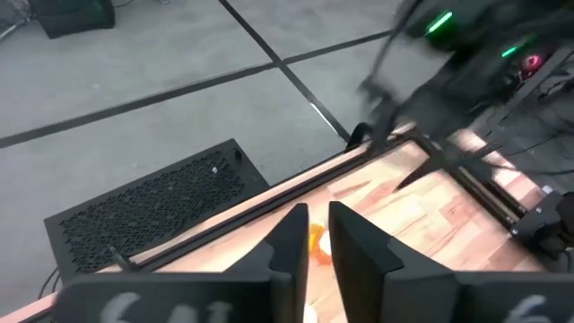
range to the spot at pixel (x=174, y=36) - 2305 millimetres
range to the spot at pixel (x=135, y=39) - 2227 millimetres
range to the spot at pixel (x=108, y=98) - 1832 millimetres
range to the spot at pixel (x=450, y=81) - 314 millimetres
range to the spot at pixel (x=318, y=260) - 551 millimetres
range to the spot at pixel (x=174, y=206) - 856 millimetres
